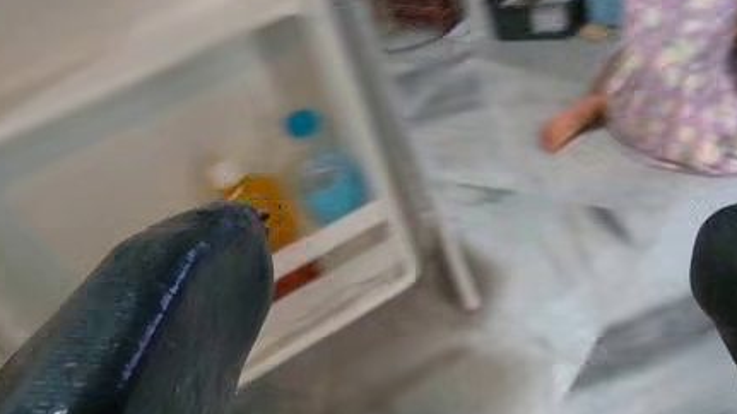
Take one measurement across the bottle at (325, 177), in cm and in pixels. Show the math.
Physical size ≈ 11.2 cm
Edge pixels: (293, 113), (344, 214)
Size in pixels = sqrt((344 - 293)^2 + (214 - 113)^2) = 113 px
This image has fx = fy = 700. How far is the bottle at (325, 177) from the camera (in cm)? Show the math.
Depth = focal length * physical size / size in pixels = 700 * 11.2 / 113 = 69.4 cm
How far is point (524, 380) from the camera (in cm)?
97.6
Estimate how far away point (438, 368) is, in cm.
101.7
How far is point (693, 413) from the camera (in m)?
0.906
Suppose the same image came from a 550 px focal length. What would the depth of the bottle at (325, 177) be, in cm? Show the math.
Depth = focal length * physical size / size in pixels = 550 * 11.2 / 113 = 54.5 cm
